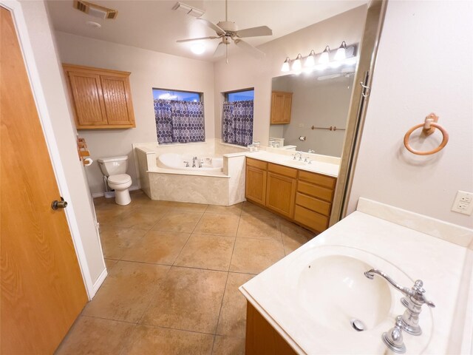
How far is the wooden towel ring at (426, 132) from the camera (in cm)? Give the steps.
Edges: (408, 151), (442, 126)
True span ≈ 22.2 cm
Span in pixels = √((442 − 408)² + (151 − 126)²) = 42 px
Focal length ≈ 190 px
Depth = focal length × true span ÷ span in pixels = 190 × 22.2 ÷ 42 = 100.4 cm
